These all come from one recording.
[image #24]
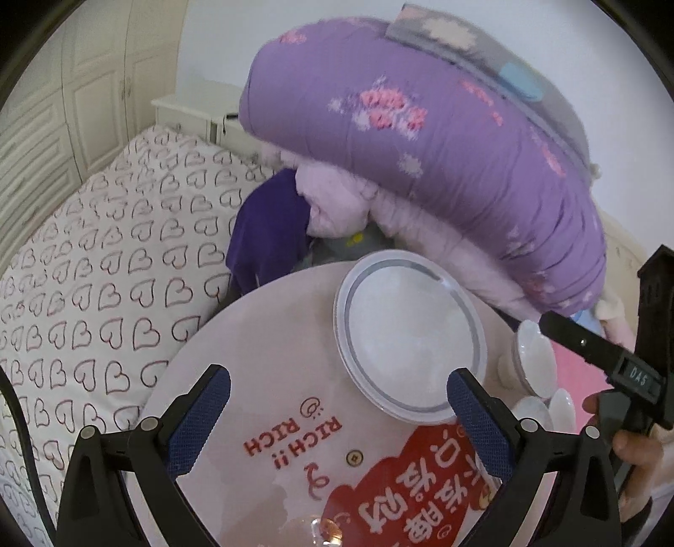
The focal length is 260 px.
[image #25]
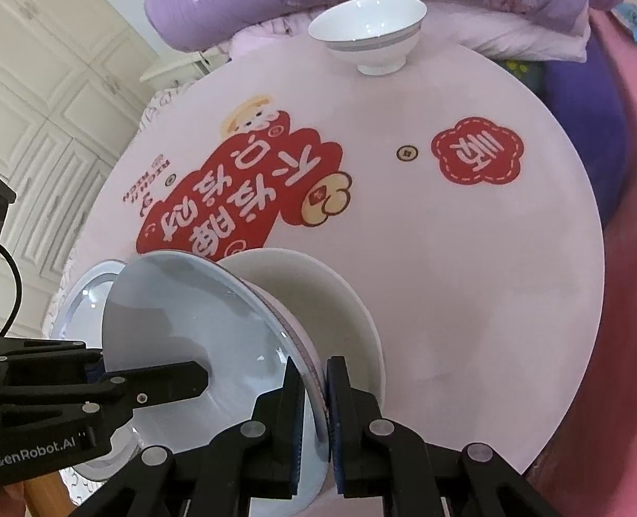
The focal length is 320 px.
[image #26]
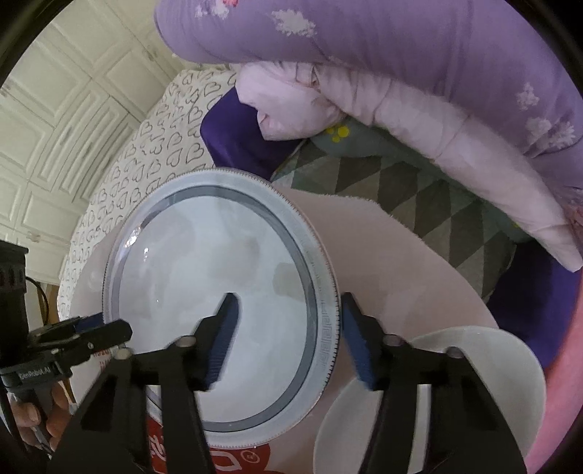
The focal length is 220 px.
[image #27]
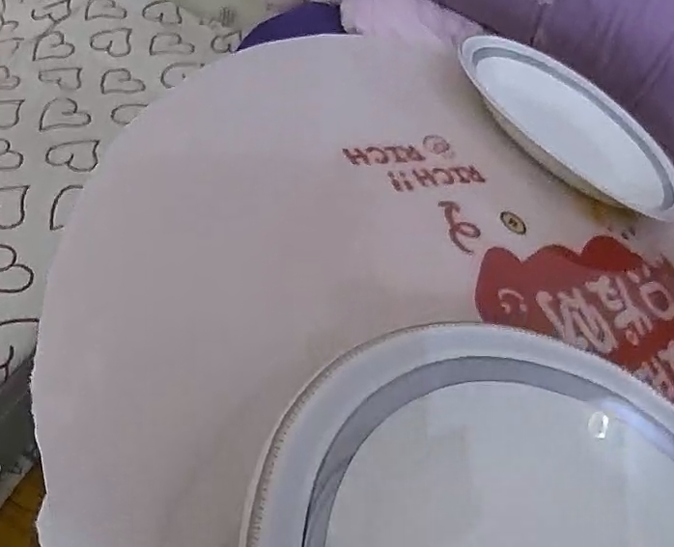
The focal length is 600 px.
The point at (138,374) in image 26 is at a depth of 2.2 inches.
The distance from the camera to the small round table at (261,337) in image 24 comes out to 9.5 inches.
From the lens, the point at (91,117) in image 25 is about 50.3 inches away.
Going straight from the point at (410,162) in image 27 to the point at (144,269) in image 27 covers 6.5 inches.
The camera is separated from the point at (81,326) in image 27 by 7.7 inches.
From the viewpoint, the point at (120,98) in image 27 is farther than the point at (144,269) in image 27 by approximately 28.6 inches.
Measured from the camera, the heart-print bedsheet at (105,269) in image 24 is 22.0 inches away.
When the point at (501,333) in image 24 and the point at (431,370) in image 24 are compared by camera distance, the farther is the point at (501,333) in image 24.
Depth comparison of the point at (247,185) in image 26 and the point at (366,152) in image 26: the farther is the point at (366,152) in image 26.
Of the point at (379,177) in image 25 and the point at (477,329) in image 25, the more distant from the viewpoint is the point at (379,177) in image 25.
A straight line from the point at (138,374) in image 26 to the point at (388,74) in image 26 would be 11.5 inches long.
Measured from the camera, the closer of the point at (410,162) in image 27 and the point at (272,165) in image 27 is the point at (272,165) in image 27.
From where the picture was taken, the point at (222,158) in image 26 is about 16.6 inches away.
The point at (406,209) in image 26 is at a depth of 16.1 inches.
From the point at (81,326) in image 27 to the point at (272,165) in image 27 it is 4.9 inches.
